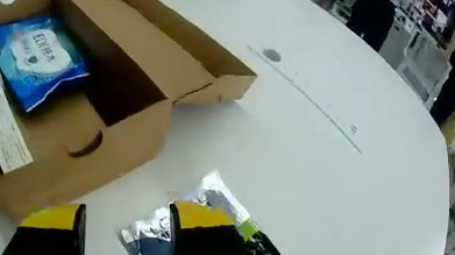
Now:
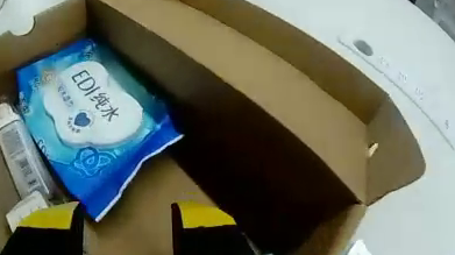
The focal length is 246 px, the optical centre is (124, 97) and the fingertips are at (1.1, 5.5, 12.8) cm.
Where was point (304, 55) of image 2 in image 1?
[198, 46]
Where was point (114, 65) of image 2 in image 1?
[61, 34]
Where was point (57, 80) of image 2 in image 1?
[23, 37]
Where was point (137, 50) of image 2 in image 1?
[78, 28]
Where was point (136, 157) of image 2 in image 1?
[58, 80]
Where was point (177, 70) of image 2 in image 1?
[99, 42]
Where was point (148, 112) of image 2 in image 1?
[73, 61]
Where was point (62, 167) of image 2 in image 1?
[14, 82]
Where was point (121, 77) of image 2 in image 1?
[63, 40]
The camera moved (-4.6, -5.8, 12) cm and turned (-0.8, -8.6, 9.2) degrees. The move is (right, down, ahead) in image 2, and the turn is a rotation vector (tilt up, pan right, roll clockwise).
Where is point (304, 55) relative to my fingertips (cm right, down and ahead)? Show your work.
In image 1: (198, 46)
Lens distortion: too large to triangulate
Depth by eye ≈ 20.2 cm
Right of the camera ≈ 18.7 cm
Down from the camera ≈ -4.4 cm
Offset = (right, down, depth) - fingertips = (18.7, -4.4, 20.2) - (1.1, 5.5, 12.8) = (17.6, -9.9, 7.4) cm
Between the fingers? no
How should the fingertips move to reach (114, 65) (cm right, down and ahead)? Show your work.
In image 1: (61, 34)
Lens distortion: too large to triangulate
Depth by eye ≈ 24.8 cm
Right of the camera = (x - centre x) × depth / focal length = (114 - 124) × 24.8 / 246 = -1.0 cm
Down from the camera = (y - centre y) × depth / focal length = (65 - 97) × 24.8 / 246 = -3.2 cm
Offset = (right, down, depth) - fingertips = (-1.0, -3.2, 24.8) - (1.1, 5.5, 12.8) = (-2.1, -8.7, 12.0) cm
Between the fingers? no
